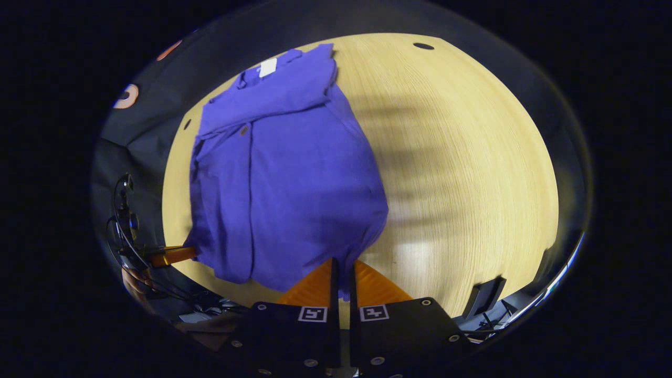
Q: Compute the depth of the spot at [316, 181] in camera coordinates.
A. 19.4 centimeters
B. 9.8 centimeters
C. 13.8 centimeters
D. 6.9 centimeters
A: A
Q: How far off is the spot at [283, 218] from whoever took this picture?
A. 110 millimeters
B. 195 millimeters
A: B
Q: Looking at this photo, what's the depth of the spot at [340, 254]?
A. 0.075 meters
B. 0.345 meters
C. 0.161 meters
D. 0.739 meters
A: C
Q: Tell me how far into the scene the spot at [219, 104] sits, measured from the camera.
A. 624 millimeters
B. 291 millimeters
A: B
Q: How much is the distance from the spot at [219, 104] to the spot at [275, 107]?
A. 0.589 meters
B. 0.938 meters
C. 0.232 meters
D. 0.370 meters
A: C
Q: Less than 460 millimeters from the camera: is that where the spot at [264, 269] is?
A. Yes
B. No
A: A
